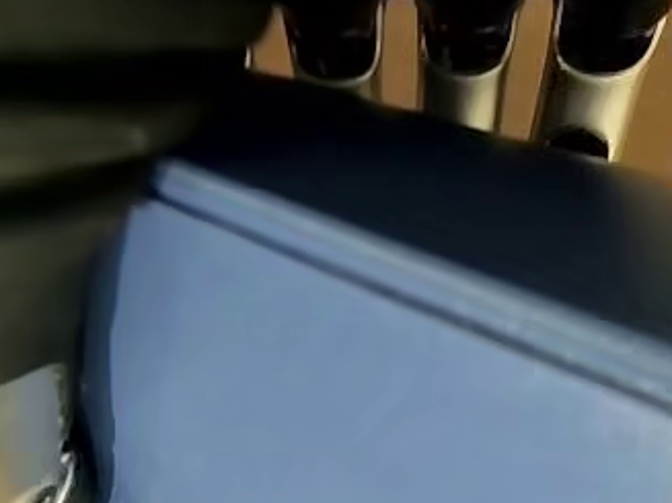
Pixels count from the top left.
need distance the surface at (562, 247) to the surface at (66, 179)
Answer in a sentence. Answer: A string stretched from the surface at (562, 247) to the surface at (66, 179) would measure 4.6 cm.
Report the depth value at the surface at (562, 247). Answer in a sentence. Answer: The surface at (562, 247) lies at roughly 5.8 cm from the camera.
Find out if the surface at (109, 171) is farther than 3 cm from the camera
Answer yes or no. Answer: yes
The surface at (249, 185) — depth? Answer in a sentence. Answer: The picture puts the surface at (249, 185) at a depth of 6.1 cm.
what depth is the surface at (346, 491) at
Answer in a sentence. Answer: The camera is separated from the surface at (346, 491) by 6.1 cm.
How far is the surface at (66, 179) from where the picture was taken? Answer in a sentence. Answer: The range from the camera to the surface at (66, 179) is 6.1 cm.
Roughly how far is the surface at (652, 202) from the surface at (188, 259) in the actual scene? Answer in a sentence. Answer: The 3D distance between the surface at (652, 202) and the surface at (188, 259) comes to 5.3 cm.
